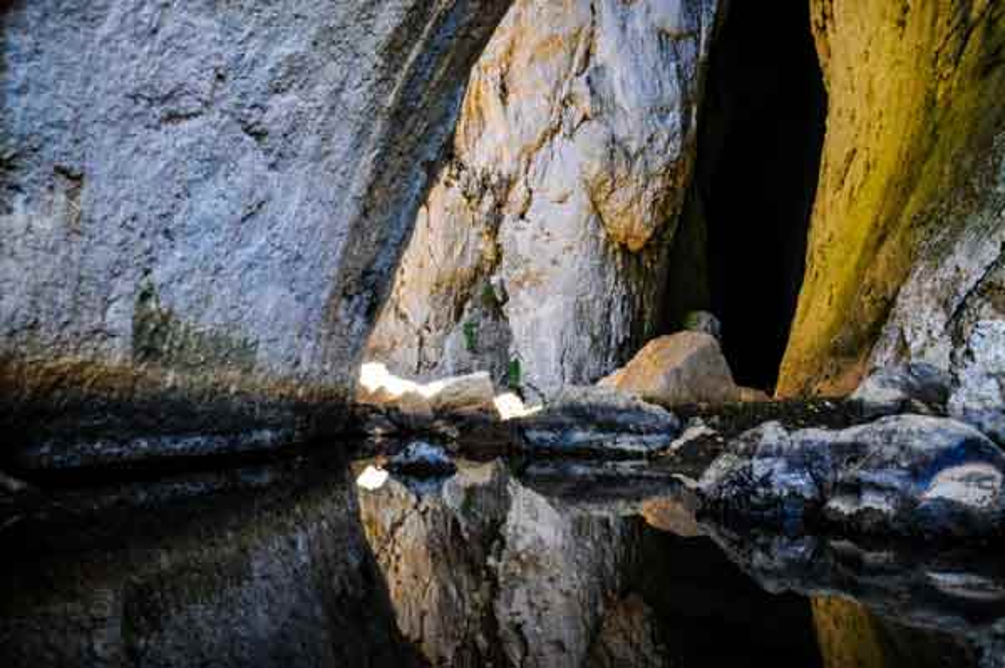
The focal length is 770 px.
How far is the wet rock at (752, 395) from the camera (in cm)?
818.8
